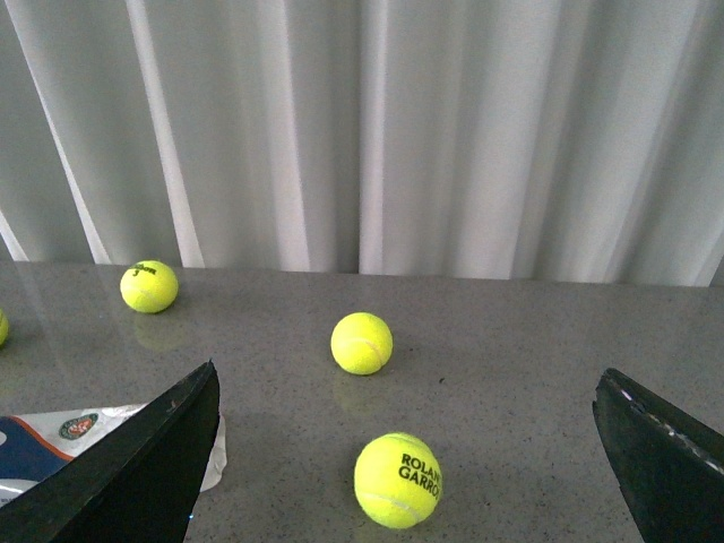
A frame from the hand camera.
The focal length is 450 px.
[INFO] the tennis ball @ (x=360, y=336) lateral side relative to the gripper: left
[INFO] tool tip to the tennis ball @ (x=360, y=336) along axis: 302 millimeters
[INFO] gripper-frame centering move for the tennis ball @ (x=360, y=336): left 11 millimeters / down 221 millimeters
